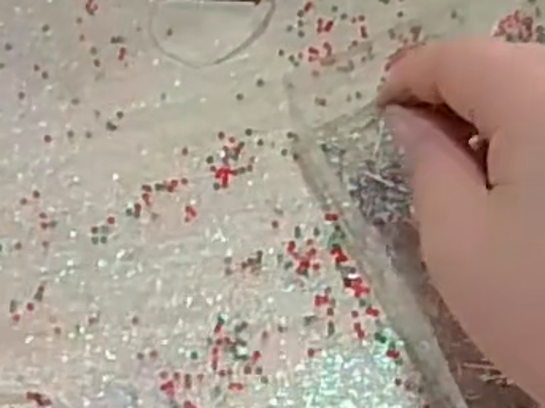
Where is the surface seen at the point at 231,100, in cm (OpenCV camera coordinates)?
(-1.6, -4.2, 36.4)

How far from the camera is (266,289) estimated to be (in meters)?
0.325

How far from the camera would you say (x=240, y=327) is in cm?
32.0

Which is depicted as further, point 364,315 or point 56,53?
point 56,53

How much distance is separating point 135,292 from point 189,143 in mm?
65

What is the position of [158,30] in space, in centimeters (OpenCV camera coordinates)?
(-4.8, -7.3, 38.3)

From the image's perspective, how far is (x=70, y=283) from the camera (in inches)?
13.10

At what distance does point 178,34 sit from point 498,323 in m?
0.211

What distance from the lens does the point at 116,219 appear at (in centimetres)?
34.3

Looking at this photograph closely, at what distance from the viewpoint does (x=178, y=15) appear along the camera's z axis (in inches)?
15.18

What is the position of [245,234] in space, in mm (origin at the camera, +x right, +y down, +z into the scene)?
(-10, 11, 336)

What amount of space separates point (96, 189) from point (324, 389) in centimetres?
11.7

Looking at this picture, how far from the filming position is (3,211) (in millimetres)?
348

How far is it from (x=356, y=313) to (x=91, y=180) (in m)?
0.115

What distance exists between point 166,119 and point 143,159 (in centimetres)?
1.9

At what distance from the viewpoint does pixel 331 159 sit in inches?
13.66

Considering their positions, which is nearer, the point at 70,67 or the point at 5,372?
the point at 5,372

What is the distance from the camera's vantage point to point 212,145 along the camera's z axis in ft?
1.164

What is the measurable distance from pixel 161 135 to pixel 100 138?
2.4 centimetres

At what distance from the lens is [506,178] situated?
219 millimetres
